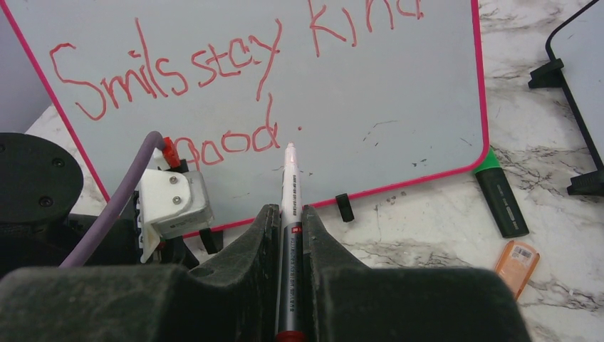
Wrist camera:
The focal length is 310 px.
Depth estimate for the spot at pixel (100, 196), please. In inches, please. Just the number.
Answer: 18.4
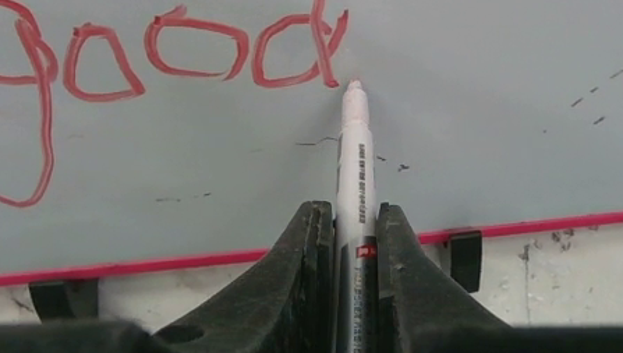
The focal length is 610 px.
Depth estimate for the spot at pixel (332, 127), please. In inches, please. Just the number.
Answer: 8.2
